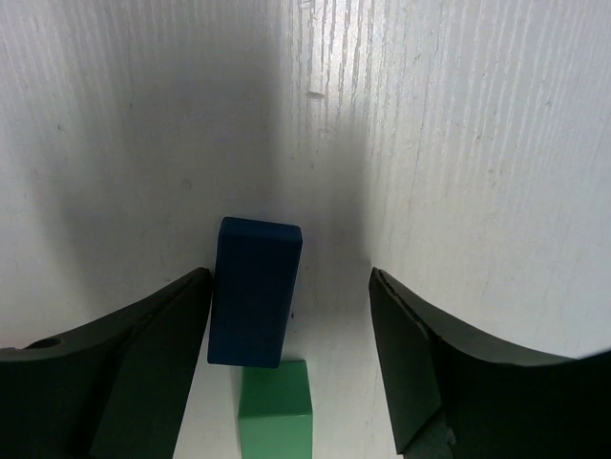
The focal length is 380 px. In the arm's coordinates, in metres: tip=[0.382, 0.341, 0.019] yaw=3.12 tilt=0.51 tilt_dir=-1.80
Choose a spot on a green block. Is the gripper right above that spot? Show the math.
Green block: at (274, 416)
Where the gripper would land: (289, 276)
Error right in the image ≈ -0.008 m
Error up in the image ≈ -0.049 m
Image right, in the arm's axes = (cos(yaw), sin(yaw)) = (cos(3.12), sin(3.12)) = (-1.000, 0.022)
Image up, in the arm's axes = (-sin(yaw), cos(yaw)) = (-0.022, -1.000)
Move = error right × image right + error up × image up = -0.008 × (-1.000, 0.022) + (-0.049) × (-0.022, -1.000) = (0.009, 0.049) m
New position = tip + move = (0.382, 0.341) + (0.009, 0.049) = (0.391, 0.390) m
Distance to move = √(0.009² + 0.049²) = 0.050 m
Lined up (within 0.02 m)? 0.050 ≥ 0.02, so no
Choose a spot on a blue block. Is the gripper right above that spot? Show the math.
Blue block: at (258, 252)
Where the gripper would land: (289, 276)
Error right in the image ≈ -0.012 m
Error up in the image ≈ 0.016 m
Image right, in the arm's axes = (cos(yaw), sin(yaw)) = (cos(3.12), sin(3.12)) = (-1.000, 0.022)
Image up, in the arm's axes = (-sin(yaw), cos(yaw)) = (-0.022, -1.000)
Move = error right × image right + error up × image up = -0.012 × (-1.000, 0.022) + 0.016 × (-0.022, -1.000) = (0.012, -0.016) m
New position = tip + move = (0.382, 0.341) + (0.012, -0.016) = (0.394, 0.325) m
Distance to move = √(0.012² + (-0.016)²) = 0.02000 m
Lined up (within 0.02 m)? 0.02000 ≥ 0.02, so no
